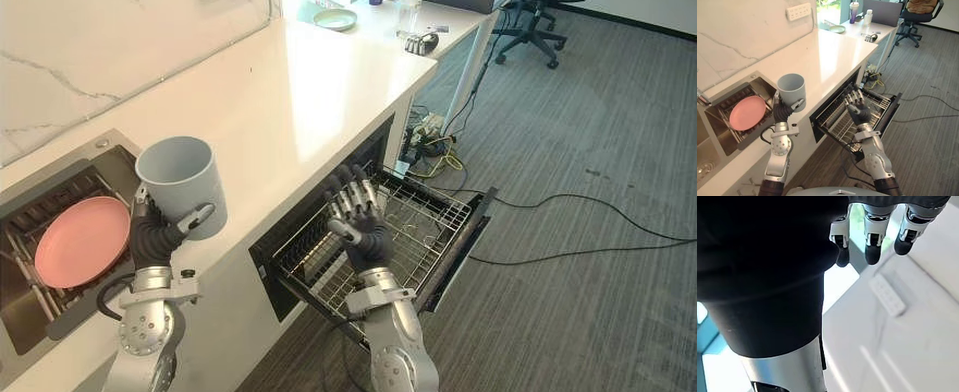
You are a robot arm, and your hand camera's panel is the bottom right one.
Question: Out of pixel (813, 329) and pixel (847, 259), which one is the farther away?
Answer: pixel (847, 259)

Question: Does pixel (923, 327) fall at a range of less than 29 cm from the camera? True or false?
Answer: false

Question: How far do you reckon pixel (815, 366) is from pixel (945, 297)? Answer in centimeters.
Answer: 74.1 cm

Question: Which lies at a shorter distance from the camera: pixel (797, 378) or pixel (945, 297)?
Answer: pixel (797, 378)

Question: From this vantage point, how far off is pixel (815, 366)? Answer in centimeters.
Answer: 7.1 cm

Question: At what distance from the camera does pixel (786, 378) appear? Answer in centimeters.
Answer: 6.7 cm

